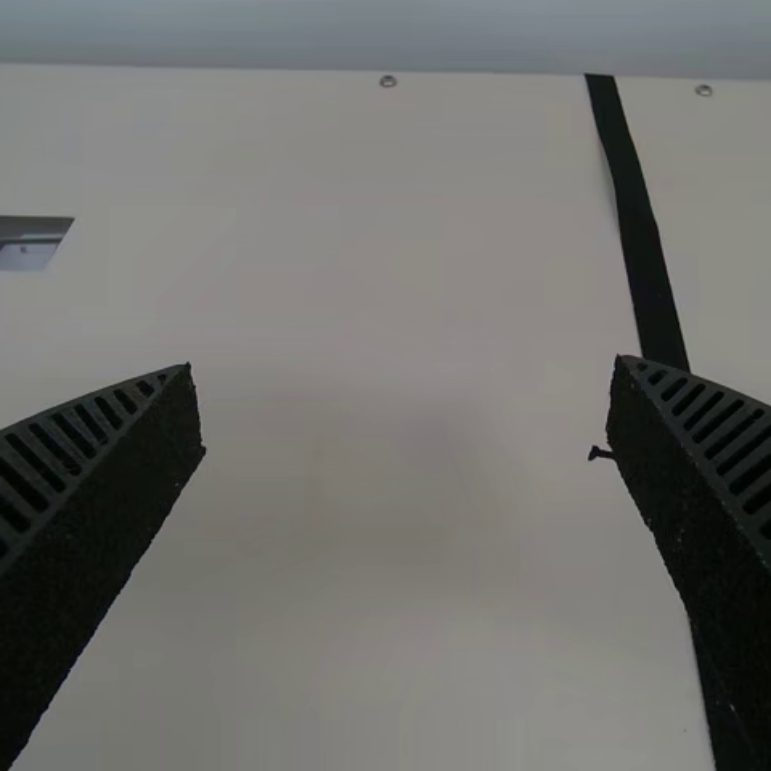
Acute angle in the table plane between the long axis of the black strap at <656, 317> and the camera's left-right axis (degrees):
85 degrees
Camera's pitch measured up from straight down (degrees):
36 degrees
